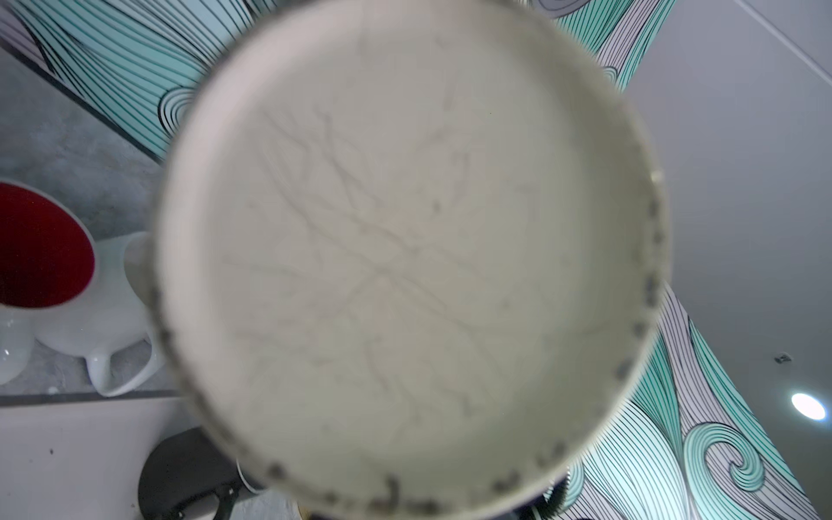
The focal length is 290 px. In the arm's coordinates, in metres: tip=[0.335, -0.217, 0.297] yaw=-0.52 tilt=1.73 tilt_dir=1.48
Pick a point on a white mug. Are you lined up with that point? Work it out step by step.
White mug: pixel (93, 327)
Where the gripper would land if lowered straight down: left of the image
Offset right in the image ~ -0.099 m, after correcting for the viewing angle (in raw pixels, the point is right of the landing spot)
Offset up in the image ~ 0.147 m
Image right, in the arm's axes = (cos(yaw), sin(yaw)) = (cos(-0.52), sin(-0.52)) = (0.868, -0.497)
Image up, in the arm's axes = (-sin(yaw), cos(yaw)) = (0.497, 0.868)
Move = offset right * image right + offset up * image up = -0.099 * (0.868, -0.497) + 0.147 * (0.497, 0.868) = (-0.013, 0.177) m
New position = tip + move = (0.335, -0.217) + (-0.013, 0.177) = (0.322, -0.040) m
Length of the move = sqrt((-0.013)**2 + 0.177**2) = 0.177 m
Lined up (within 0.02 m)? 0.177 >= 0.02, so no
